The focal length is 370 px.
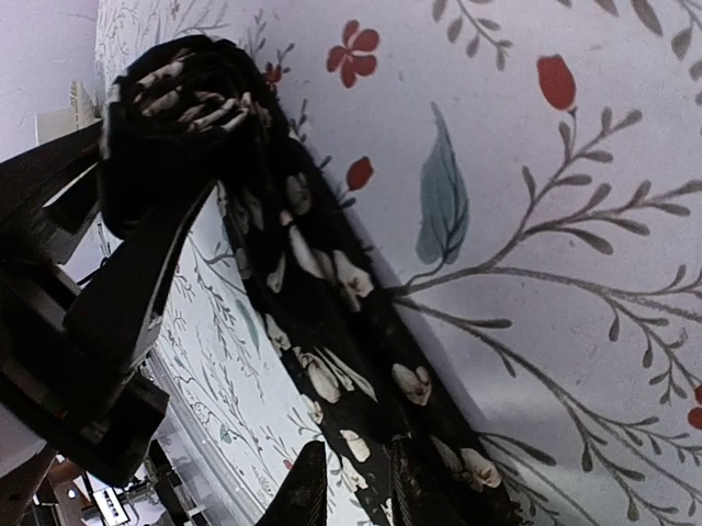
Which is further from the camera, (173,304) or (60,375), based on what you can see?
(173,304)

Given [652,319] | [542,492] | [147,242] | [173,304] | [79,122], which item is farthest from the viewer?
[79,122]

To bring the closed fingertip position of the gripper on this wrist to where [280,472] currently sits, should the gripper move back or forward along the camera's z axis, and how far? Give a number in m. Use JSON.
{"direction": "forward", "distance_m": 0.084}

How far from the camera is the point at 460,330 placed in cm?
7.6

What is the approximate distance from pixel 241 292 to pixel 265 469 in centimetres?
11.9

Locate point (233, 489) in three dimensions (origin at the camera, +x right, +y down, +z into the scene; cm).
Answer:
(-10.8, 20.6, 28.3)

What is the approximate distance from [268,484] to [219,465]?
0.387 ft

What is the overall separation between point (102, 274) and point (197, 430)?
0.29 m

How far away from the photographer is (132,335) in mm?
77

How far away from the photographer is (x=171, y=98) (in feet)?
0.31

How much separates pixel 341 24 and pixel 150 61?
0.192 ft

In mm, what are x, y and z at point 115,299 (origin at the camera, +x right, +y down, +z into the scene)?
(-58, 10, 78)

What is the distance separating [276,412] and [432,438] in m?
0.09

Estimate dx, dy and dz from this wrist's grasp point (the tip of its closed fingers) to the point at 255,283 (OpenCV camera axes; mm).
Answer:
(-36, -44, 35)

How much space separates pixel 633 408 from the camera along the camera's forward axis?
50 millimetres

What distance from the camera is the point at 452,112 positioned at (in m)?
0.07

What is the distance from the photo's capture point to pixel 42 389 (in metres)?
0.07

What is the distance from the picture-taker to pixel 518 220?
62mm

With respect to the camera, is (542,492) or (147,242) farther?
(147,242)

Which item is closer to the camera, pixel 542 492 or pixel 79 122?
pixel 542 492

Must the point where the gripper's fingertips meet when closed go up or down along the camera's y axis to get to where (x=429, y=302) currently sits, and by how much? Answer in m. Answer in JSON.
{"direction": "up", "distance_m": 0.043}

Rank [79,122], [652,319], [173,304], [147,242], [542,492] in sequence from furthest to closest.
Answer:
[79,122] > [173,304] > [147,242] > [542,492] > [652,319]

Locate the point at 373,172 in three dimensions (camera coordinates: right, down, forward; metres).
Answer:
(0.005, -0.020, 0.084)

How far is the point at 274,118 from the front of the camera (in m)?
0.10

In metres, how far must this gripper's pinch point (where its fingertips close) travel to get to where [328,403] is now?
0.02

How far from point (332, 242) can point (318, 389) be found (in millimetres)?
49

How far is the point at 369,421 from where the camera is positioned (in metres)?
0.10
